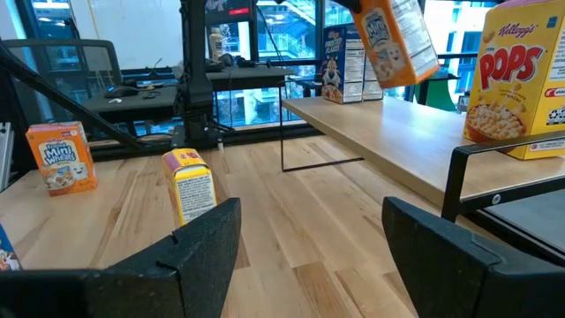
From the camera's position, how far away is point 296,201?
1.569ft

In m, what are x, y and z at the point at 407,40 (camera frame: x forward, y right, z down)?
(0.332, 0.139, -0.139)

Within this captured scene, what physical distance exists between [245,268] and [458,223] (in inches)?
12.10

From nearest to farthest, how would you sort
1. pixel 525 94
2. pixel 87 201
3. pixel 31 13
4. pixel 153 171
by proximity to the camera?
pixel 525 94
pixel 87 201
pixel 153 171
pixel 31 13

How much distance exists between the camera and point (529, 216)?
0.40 m

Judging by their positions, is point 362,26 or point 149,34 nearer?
point 362,26

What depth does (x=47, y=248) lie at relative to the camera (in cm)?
37.7

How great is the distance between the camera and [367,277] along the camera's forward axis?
0.32 metres

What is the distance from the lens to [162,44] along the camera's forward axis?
3.09m

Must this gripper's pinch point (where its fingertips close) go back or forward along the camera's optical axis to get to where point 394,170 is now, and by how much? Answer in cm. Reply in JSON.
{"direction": "forward", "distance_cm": 13.1}

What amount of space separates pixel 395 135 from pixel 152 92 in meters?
1.15

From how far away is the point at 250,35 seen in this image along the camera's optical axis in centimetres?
123.9

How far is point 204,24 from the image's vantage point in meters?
0.61

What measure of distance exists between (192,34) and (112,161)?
34.9 cm

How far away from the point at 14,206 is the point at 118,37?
3.11 metres

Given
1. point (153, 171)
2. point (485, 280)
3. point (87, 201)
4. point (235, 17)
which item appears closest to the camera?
point (485, 280)

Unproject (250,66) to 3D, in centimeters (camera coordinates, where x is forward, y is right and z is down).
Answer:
(135.4, -18.0, -43.8)

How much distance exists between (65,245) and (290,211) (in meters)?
0.31

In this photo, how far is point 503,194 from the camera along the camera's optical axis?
193mm

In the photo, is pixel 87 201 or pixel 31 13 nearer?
pixel 87 201

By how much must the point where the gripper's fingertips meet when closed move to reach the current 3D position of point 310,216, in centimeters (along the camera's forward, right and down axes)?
(32.5, 2.3, 6.9)

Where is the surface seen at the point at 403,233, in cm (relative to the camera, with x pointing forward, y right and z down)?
(8.8, 3.6, 2.3)

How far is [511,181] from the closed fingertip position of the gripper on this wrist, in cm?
17.8

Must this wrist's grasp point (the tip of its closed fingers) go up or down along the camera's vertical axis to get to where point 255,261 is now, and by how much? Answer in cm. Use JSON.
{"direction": "down", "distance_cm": 10.6}

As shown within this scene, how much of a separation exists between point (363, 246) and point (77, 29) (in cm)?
364.3

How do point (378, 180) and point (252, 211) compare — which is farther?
point (378, 180)

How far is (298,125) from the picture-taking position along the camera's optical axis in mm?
849
